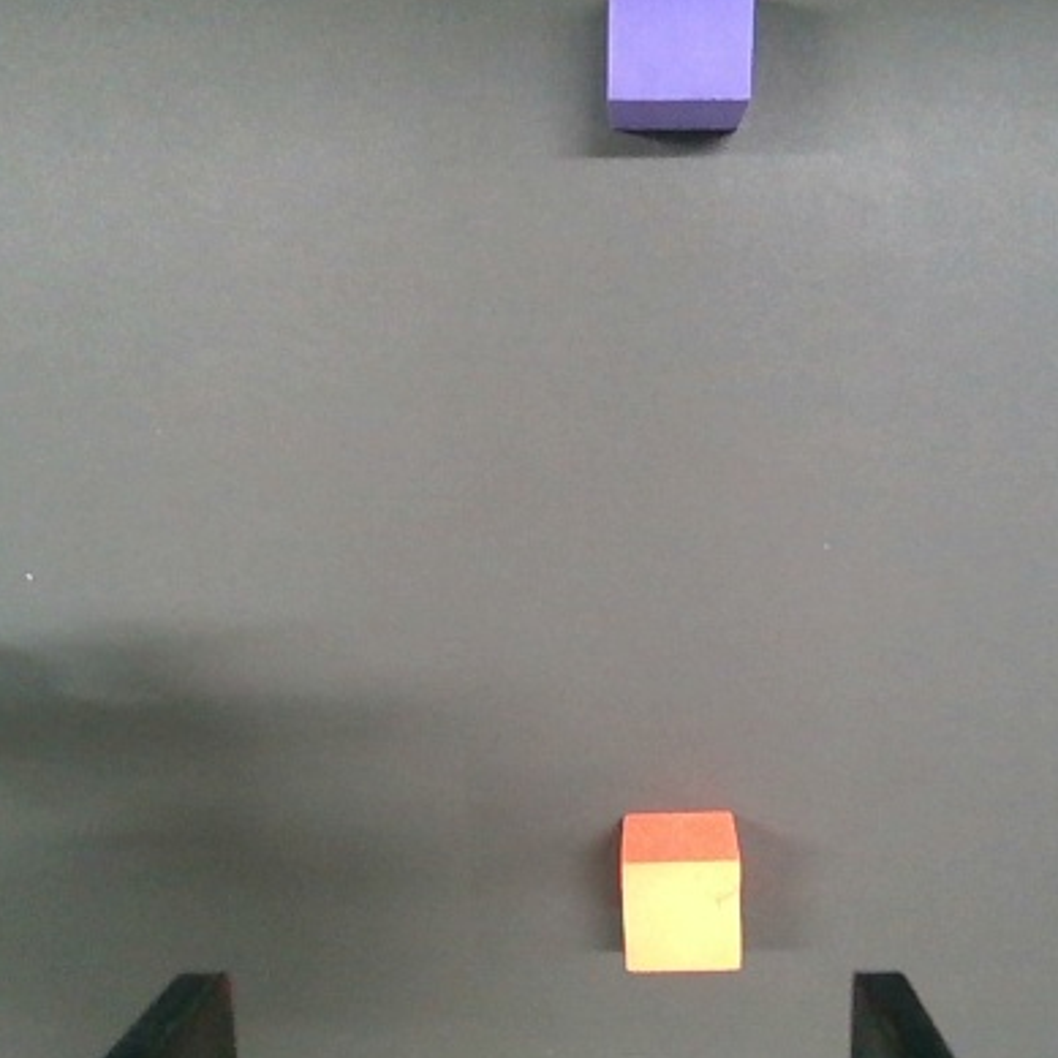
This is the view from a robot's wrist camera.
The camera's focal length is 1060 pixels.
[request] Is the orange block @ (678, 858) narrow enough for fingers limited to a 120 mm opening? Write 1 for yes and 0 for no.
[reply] 1
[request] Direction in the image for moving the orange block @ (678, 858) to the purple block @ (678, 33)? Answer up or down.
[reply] up
